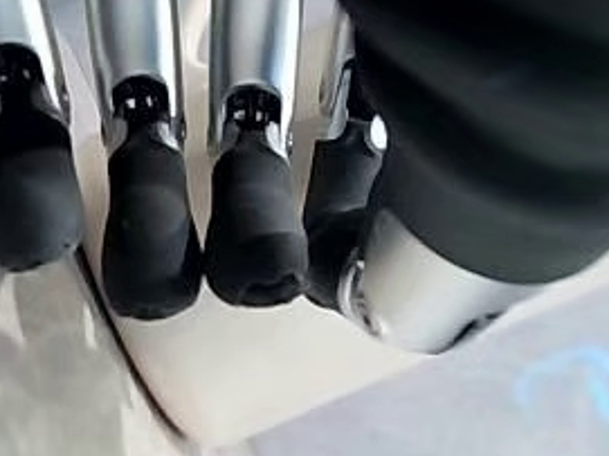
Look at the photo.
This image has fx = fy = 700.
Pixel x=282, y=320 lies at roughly 6.5 inches from the camera.
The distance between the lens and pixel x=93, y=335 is 5.8 inches.
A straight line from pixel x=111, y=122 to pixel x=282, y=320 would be 2.4 inches long.
